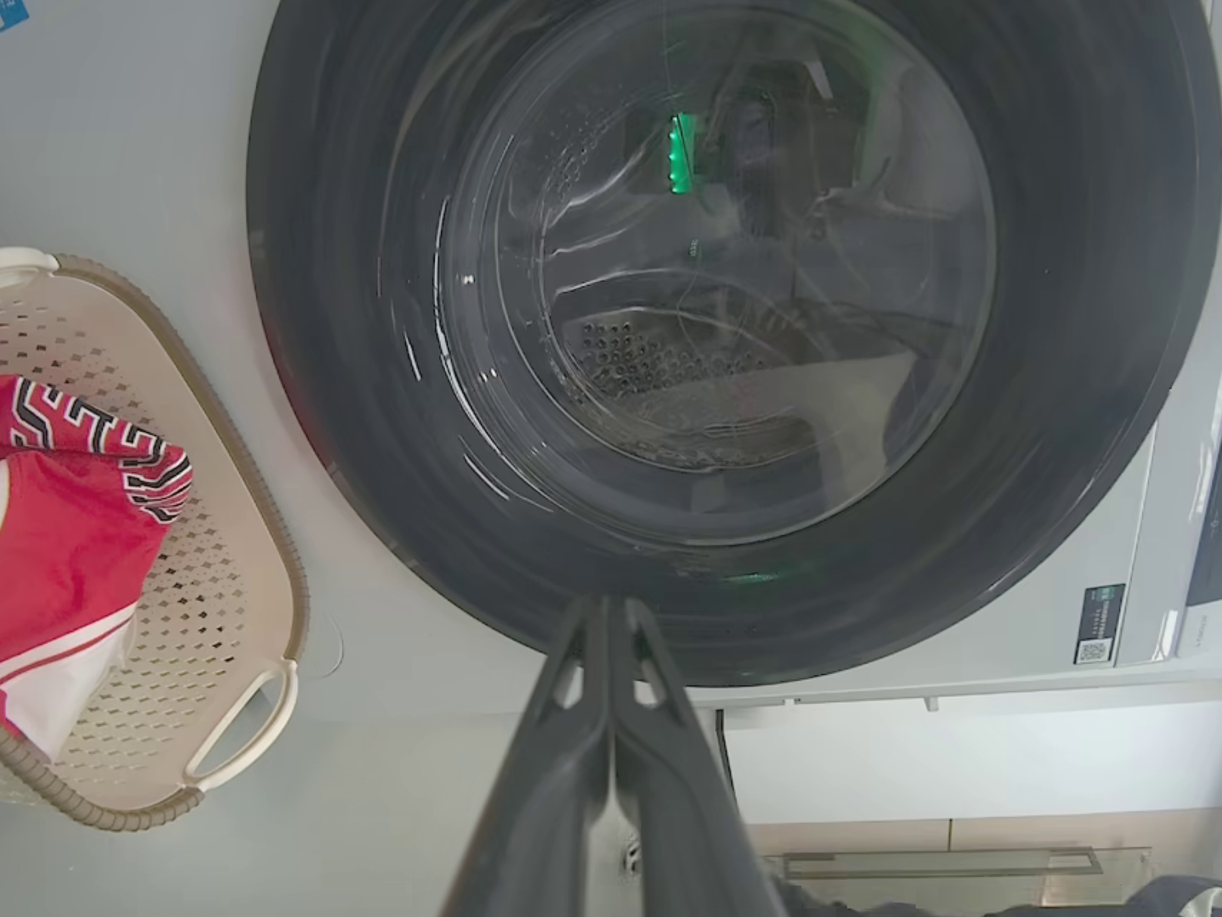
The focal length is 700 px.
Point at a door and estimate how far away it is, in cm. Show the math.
Location: (367, 352)
Opposite edges: (269, 339), (1189, 339)
Size in the image = 1189 - 269 = 920 px
Actual size ≈ 41.9 cm
Depth = focal length × actual size / size in the image = 700 × 41.9 / 920 = 31.9 cm
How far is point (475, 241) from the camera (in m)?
0.345
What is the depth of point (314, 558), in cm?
45.4
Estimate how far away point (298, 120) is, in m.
0.289
